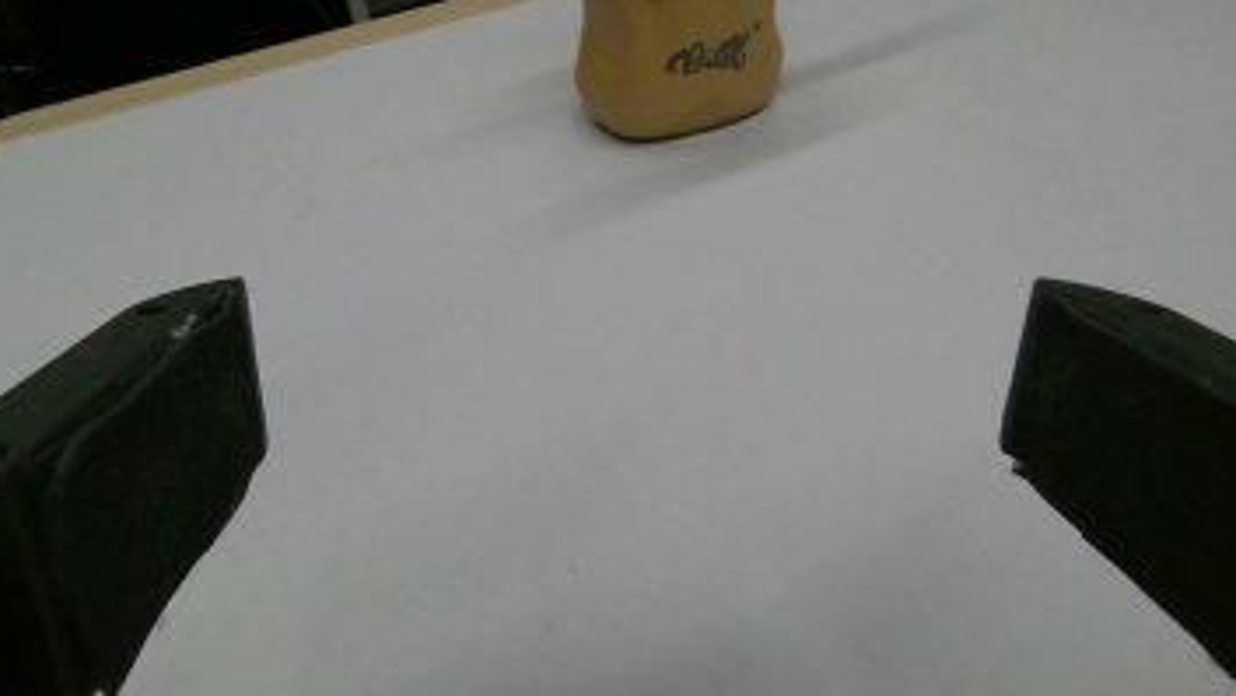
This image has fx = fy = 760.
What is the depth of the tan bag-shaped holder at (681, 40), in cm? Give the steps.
Actual span ≈ 6.9 cm
Edge pixels: (587, 9), (773, 14)
Apparent span = sqrt((773 - 587)^2 + (14 - 9)^2) = 186 px
Distance = focal length * actual span / apparent span = 760 * 6.9 / 186 = 28.2 cm
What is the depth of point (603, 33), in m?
0.284
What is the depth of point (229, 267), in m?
0.260
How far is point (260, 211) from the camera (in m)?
0.286
